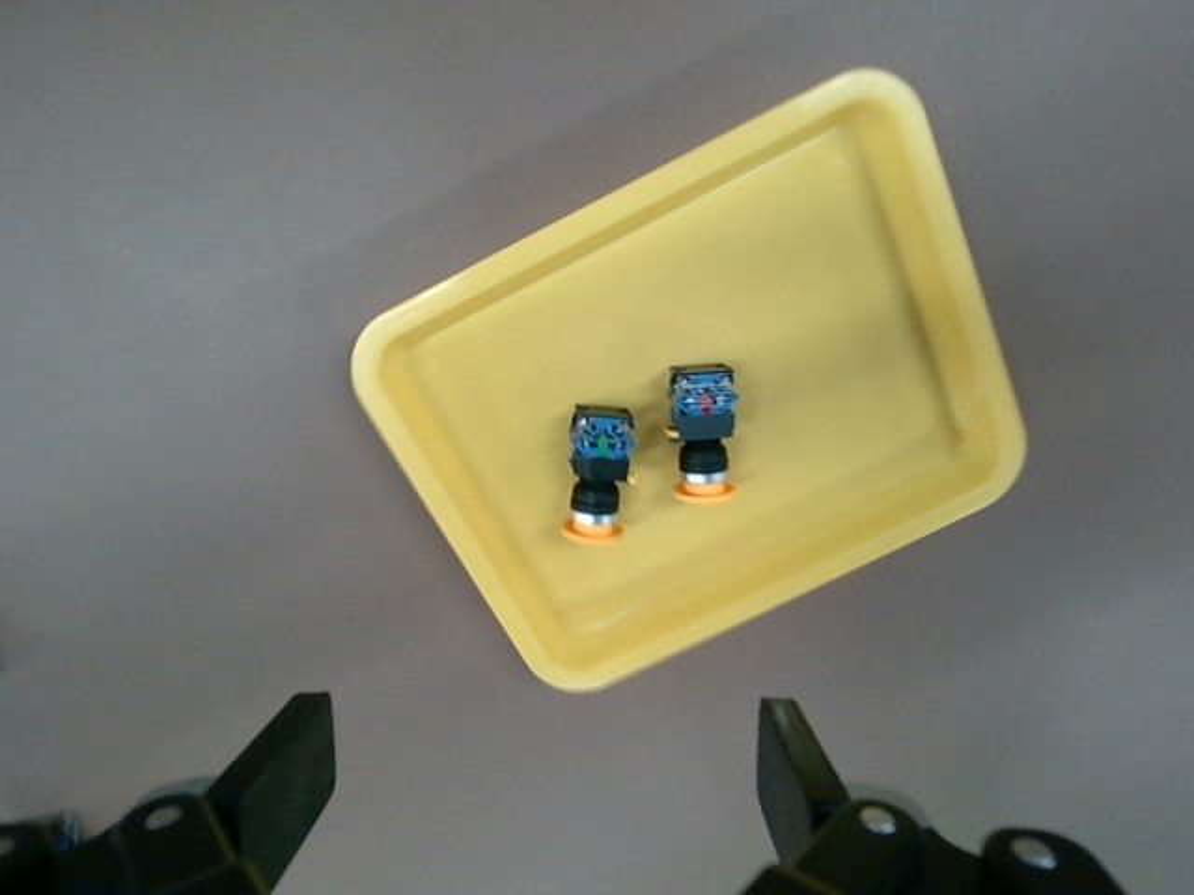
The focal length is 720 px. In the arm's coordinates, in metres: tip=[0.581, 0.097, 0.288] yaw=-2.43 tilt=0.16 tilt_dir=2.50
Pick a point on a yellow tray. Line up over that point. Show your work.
Yellow tray: at (793, 252)
Where the gripper would land: (561, 423)
Error right in the image ≈ 0.135 m
Error up in the image ≈ 0.097 m
Image right, in the arm's axes = (cos(yaw), sin(yaw)) = (cos(-2.43), sin(-2.43)) = (-0.757, -0.653)
Image up, in the arm's axes = (-sin(yaw), cos(yaw)) = (0.653, -0.757)
Move = error right * image right + error up * image up = 0.135 * (-0.757, -0.653) + 0.097 * (0.653, -0.757) = (-0.039, -0.162) m
New position = tip + move = (0.581, 0.097) + (-0.039, -0.162) = (0.542, -0.065) m
Length of the move = sqrt((-0.039)^2 + (-0.162)^2) = 0.167 m
Lined up before moving (within 0.02 m)? 0.167 >= 0.02, so no
